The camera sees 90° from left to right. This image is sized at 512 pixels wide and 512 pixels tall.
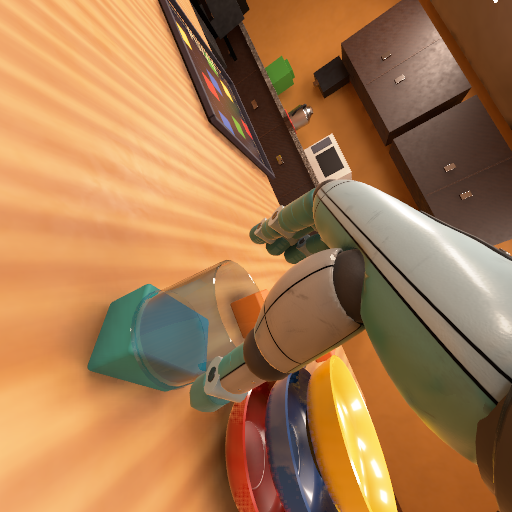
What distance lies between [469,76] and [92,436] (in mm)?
4892

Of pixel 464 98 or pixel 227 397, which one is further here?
pixel 464 98

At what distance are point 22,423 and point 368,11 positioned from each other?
5.434m

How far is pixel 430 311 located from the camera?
0.058 metres

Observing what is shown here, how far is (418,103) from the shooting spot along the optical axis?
3.010 m

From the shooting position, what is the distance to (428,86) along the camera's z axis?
9.757 feet

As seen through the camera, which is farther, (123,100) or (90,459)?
(123,100)

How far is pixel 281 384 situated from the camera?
264 millimetres

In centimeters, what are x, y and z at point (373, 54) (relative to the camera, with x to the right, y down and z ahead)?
(148.1, -254.0, 318.8)

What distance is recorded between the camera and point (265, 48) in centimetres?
429.4

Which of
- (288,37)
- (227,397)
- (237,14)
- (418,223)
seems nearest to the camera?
(418,223)

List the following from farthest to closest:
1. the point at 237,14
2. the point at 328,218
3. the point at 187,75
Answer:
1. the point at 237,14
2. the point at 187,75
3. the point at 328,218

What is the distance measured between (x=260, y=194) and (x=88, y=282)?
0.776 metres

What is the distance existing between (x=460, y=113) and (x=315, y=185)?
1786 millimetres

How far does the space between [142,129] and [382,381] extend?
14.115ft

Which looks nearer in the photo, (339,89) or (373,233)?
(373,233)

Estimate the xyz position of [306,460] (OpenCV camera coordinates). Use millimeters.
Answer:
(59, 240, 297)

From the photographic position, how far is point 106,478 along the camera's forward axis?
0.558 feet

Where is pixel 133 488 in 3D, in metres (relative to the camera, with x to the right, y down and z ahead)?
(-0.088, 0.167, 0.181)

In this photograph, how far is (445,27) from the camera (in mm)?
3372

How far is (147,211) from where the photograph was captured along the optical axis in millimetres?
324

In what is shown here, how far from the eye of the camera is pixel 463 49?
10.729ft

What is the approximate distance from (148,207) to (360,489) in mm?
349
